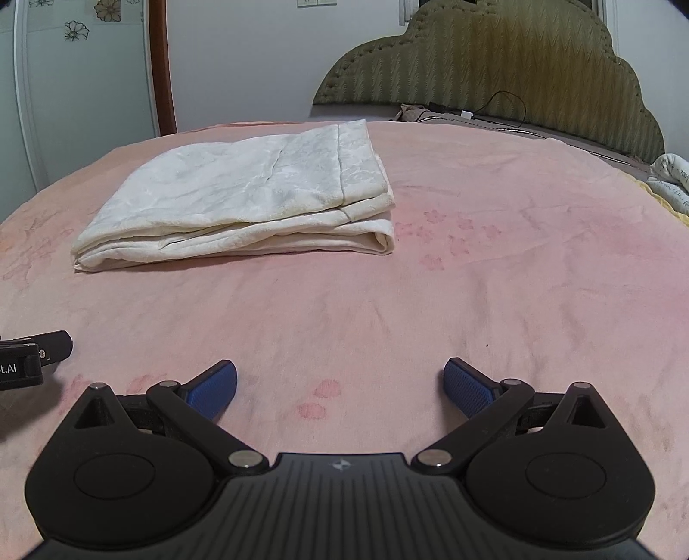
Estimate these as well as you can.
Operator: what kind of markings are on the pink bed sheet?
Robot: faded reddish floral-like prints
Operator: Find the depth of the surface at [381, 81]. I need it in centimeters.
Robot: about 115.9 centimeters
Operator: Which object, the surface at [569, 256] or the surface at [332, 68], has more distance to the camera?
Robot: the surface at [332, 68]
Operator: From the camera's point of view, is the olive padded headboard at [495, 64] or the surface at [105, 325] farther away?
Robot: the olive padded headboard at [495, 64]
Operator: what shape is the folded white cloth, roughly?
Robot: roughly rectangular
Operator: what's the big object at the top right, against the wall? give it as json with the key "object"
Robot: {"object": "headboard"}
Operator: Tell me the distance between the camera and the surface at [476, 68]. I need it in centimeters.
Robot: about 105.3 centimeters
